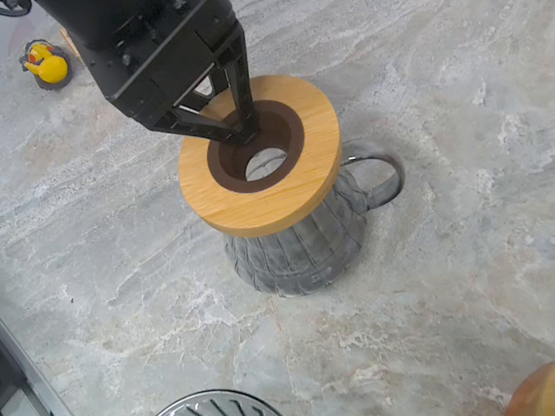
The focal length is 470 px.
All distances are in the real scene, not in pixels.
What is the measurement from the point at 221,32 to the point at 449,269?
0.699ft

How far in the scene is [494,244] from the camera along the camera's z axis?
0.320 metres

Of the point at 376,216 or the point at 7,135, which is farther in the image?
the point at 7,135

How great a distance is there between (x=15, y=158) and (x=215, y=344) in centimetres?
31.3

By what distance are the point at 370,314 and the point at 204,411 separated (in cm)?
13.2

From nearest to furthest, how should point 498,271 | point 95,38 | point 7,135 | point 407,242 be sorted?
1. point 95,38
2. point 498,271
3. point 407,242
4. point 7,135

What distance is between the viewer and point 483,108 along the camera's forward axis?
0.370 meters

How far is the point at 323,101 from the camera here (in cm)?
27.5

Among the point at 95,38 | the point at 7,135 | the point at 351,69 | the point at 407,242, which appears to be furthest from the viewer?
the point at 7,135

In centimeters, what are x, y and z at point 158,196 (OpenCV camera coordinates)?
(-10.8, -0.9, 42.3)

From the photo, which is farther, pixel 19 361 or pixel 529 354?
pixel 19 361

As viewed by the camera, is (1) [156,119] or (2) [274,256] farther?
(2) [274,256]

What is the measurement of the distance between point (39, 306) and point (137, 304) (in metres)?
0.096

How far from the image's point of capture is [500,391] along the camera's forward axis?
0.918 ft

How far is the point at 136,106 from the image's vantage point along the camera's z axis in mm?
210

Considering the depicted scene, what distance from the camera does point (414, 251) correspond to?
0.334 metres

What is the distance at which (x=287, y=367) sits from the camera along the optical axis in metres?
0.323

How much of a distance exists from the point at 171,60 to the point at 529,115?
282mm

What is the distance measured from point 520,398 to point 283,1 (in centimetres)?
40.6

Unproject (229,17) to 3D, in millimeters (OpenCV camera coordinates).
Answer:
(-22, -81, 216)

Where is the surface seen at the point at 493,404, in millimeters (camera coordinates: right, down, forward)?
(133, 114, 278)

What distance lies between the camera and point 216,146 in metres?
0.285

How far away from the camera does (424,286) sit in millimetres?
320
